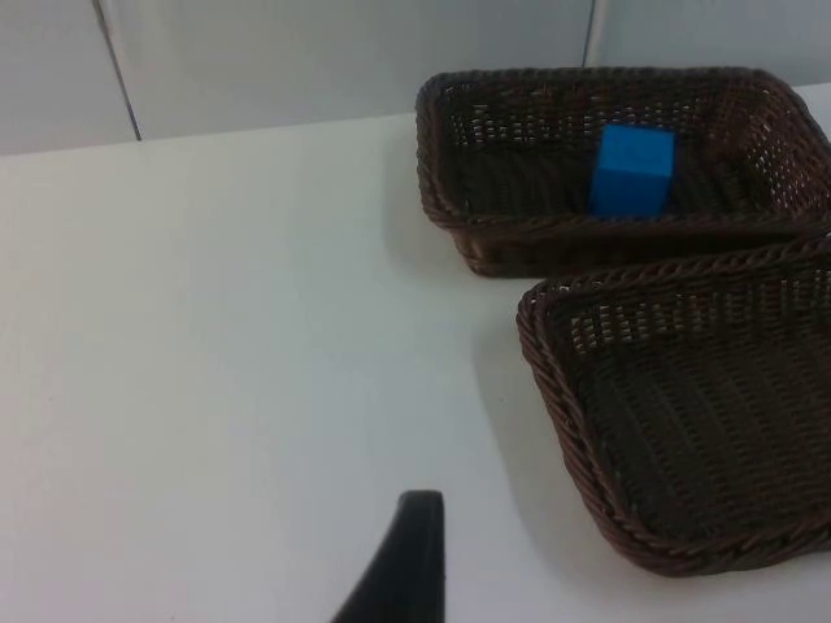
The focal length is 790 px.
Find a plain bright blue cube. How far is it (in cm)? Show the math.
Pixel: (632, 174)
Opposite edges: (595, 169), (670, 177)
Apparent span = sqrt((670 - 595)^2 + (177 - 169)^2) = 75 px
Actual span: about 5.0 cm
Distance = focal length * actual span / apparent span = 790 * 5.0 / 75 = 52.7 cm
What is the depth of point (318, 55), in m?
0.664
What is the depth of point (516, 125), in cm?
64.4
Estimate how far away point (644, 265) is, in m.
0.497
